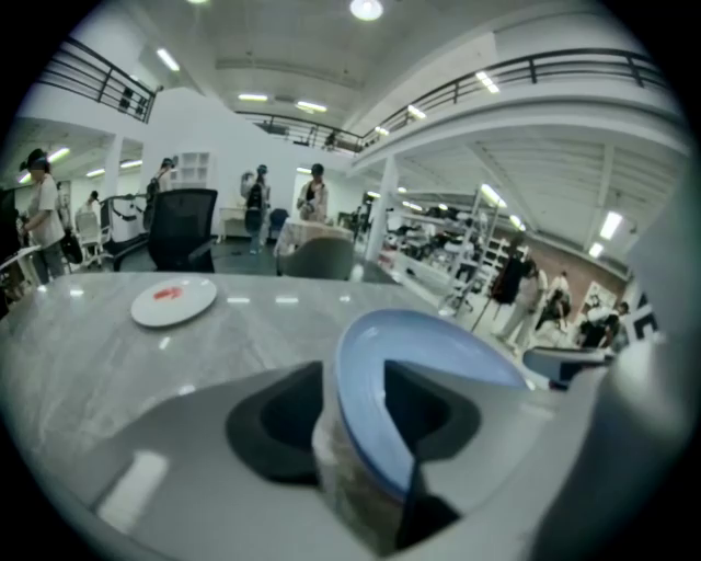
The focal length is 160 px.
Input: Tell me the distance from the viewpoint to pixel (253,205). In meters, please. Leave out the unit.
Output: 2.47
Input: What's the distance from my viewpoint to pixel (266,237)? In meters, please. Leave out the unit.
Output: 3.28
Input: Which object has the greater depth, pixel (230,216) or pixel (323,357)?
Output: pixel (230,216)
Input: Check: pixel (441,283) nearer than 1 metre to camera? (yes/no)
Output: No
Input: So how far away from us is pixel (302,156) in this picture? In meters, please. Leave out the unit.
Output: 3.95
Input: What's the length of the vector from pixel (240,151) to pixel (441,283)? In meters, please. Leave out the unit.
Output: 4.36
Input: what is distance between pixel (266,237) and pixel (323,357)
In meters, please. Leave out the unit.
Output: 3.75
Input: How far would I have to move to get from pixel (302,156) to pixel (253,205) in a straight line? In meters, please. Leave out the unit.
Output: 2.73
